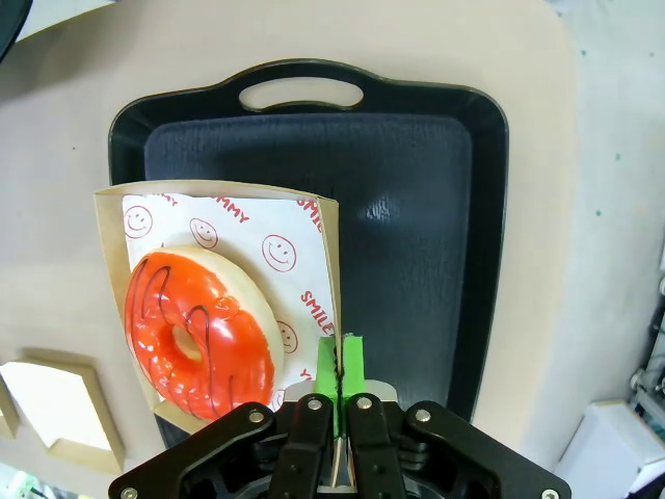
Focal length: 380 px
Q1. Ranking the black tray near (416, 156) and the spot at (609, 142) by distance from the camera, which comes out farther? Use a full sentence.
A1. Comparing the spot at (609, 142) and the black tray near (416, 156), the more distant object is the spot at (609, 142).

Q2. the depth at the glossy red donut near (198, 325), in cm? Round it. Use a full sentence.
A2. From the lens, the glossy red donut near (198, 325) is about 15 cm away.

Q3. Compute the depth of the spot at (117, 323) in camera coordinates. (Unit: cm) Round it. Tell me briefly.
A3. The spot at (117, 323) sits 31 cm from the camera.

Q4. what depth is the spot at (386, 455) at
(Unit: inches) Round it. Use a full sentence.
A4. The z-distance from the camera to the spot at (386, 455) is 3 in.

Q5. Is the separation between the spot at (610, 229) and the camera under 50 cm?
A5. nope

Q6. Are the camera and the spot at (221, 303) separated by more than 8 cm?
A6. yep

